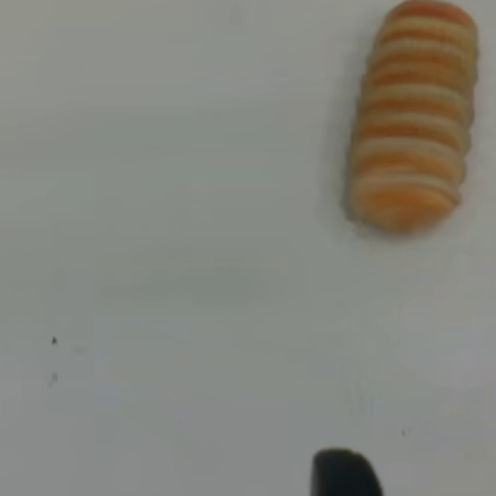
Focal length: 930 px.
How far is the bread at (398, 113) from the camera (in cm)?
50.6
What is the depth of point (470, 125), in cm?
54.6
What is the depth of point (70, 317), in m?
0.511
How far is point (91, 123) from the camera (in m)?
0.559
